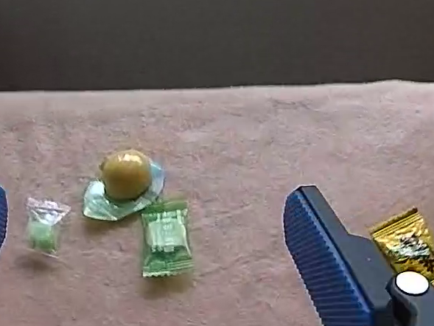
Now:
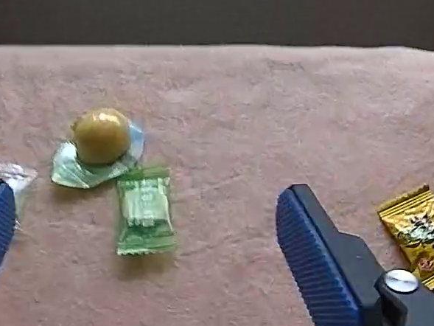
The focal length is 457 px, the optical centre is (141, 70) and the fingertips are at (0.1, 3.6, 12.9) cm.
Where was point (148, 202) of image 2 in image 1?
[169, 231]
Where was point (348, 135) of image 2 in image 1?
[346, 166]
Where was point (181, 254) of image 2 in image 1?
[198, 275]
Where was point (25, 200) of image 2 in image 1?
[60, 233]
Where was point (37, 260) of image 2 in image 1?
[72, 284]
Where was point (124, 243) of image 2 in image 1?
[148, 267]
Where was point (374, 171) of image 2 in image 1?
[368, 198]
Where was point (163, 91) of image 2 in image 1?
[180, 131]
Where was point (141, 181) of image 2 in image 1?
[162, 213]
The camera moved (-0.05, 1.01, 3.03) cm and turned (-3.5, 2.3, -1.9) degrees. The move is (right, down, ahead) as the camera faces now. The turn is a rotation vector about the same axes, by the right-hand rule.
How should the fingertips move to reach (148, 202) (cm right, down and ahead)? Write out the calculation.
In image 1: (169, 231)
Lens distortion: small
Corrected for the turn = (169, 231) rotated by (3.5, -2.3, 1.9) degrees = (145, 201)
Disparity in x = 145 - 148 = -3 px, too small to triangulate
Estimated depth: about 19.5 cm
Right of the camera: about 0.3 cm
Down from the camera: about 5.8 cm
From the fingertips = (right, down, depth) - fingertips = (0.3, 5.8, 19.5) - (0.1, 3.6, 12.9) = (0.2, 2.2, 6.6) cm
Between the fingers? no
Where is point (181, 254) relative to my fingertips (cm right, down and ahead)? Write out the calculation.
In image 1: (198, 275)
Lens distortion: too large to triangulate
Estimated depth: about 18.0 cm
Right of the camera: about 1.7 cm
Down from the camera: about 7.7 cm
From the fingertips = (right, down, depth) - fingertips = (1.7, 7.7, 18.0) - (0.1, 3.6, 12.9) = (1.6, 4.1, 5.1) cm
Between the fingers? no
